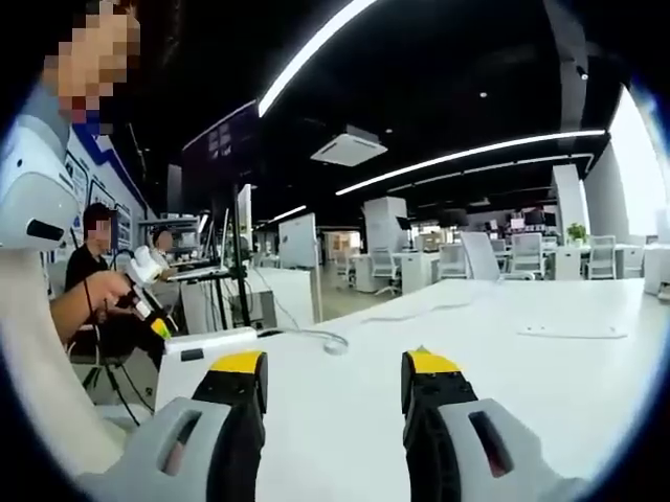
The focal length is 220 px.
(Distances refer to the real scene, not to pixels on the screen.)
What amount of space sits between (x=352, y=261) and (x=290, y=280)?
2.921 m

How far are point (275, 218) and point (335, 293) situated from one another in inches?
85.48

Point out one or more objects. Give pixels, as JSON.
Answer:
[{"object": "table", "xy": [544, 366]}]

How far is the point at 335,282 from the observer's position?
5.134 meters

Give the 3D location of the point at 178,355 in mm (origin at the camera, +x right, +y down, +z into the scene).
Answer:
(-318, 205, 332)

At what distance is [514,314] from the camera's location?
1.336ft

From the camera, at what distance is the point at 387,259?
3.876 metres

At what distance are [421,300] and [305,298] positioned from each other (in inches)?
59.28

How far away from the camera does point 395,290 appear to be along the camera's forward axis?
3.986 m

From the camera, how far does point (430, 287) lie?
0.881 metres

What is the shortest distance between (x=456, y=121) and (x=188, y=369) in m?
3.816

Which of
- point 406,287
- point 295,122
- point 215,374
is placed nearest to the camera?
point 215,374

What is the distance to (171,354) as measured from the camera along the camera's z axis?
0.331m

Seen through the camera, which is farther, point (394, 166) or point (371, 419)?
point (394, 166)

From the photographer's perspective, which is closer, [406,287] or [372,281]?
[406,287]

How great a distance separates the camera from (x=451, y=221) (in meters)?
3.647

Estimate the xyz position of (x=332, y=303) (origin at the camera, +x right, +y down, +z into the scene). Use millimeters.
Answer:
(-33, 841, 3706)

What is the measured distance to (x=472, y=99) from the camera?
6.407 ft
